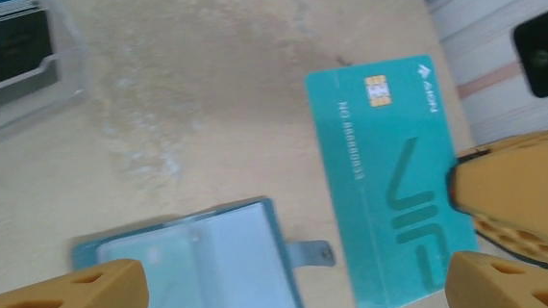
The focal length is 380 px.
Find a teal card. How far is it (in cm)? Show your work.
Position in the image: (384, 137)
Endpoints: (367, 64), (422, 297)
Apparent size = sqrt((422 - 367)^2 + (297 - 64)^2) = 239 px
Physical size ≈ 8.5 cm
Distance from the camera = focal length * physical size / apparent size = 380 * 8.5 / 239 = 13.5 cm
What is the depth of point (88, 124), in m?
0.259
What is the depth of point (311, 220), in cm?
36.1
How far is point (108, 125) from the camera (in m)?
0.267
